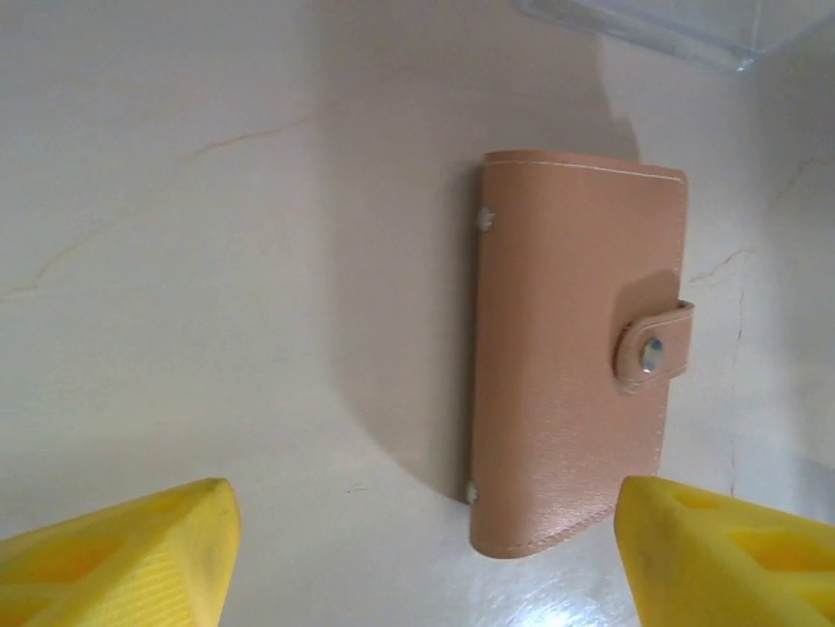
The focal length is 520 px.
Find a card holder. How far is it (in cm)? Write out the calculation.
Location: (574, 353)
Edge pixels: (576, 530), (588, 156)
Size in the image = √((588 - 576)² + (530 - 156)²) = 374 px
Actual size ≈ 10.4 cm
Distance from the camera = focal length · actual size / size in the image = 520 · 10.4 / 374 = 14.5 cm
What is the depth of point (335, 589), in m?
0.13
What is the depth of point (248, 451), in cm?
11.6
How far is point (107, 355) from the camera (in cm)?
9.9
